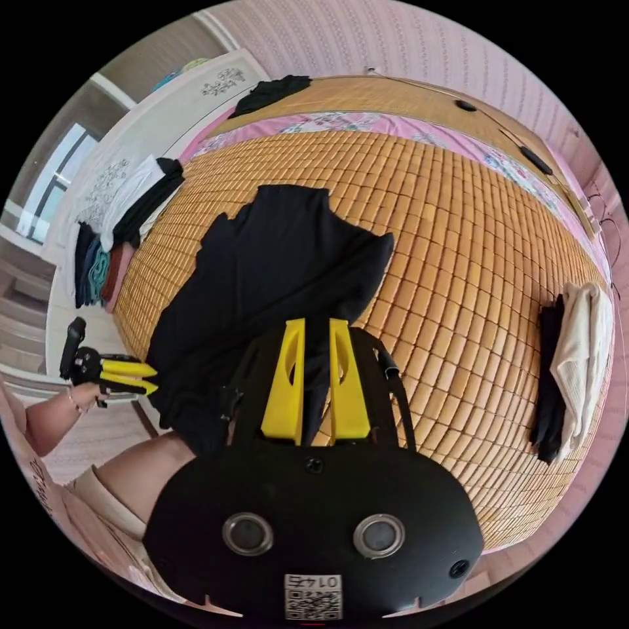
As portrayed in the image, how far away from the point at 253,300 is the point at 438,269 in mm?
275

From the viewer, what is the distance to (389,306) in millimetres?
226

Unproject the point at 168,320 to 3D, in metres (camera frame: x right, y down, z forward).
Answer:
(-0.312, -0.002, 0.314)

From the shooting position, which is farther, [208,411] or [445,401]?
[208,411]

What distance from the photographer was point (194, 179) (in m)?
0.447

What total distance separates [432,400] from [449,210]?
289mm

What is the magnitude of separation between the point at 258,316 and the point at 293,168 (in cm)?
33.2

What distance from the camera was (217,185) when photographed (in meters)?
0.383

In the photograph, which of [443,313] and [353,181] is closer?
[443,313]

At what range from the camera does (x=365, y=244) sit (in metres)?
0.240

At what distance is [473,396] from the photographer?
17.5 centimetres

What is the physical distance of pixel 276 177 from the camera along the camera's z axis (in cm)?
32.7

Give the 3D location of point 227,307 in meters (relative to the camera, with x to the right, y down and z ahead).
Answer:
(-0.148, -0.022, 0.283)

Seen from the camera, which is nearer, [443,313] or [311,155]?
[443,313]

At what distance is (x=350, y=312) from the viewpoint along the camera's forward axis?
0.228 metres

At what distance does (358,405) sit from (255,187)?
0.460 metres

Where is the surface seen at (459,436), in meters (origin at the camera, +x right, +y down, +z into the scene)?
(0.190, 0.153, 0.169)

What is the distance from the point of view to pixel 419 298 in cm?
21.6

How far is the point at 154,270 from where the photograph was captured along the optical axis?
389 millimetres

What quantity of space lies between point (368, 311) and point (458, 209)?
23.9 centimetres

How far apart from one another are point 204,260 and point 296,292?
0.661 feet
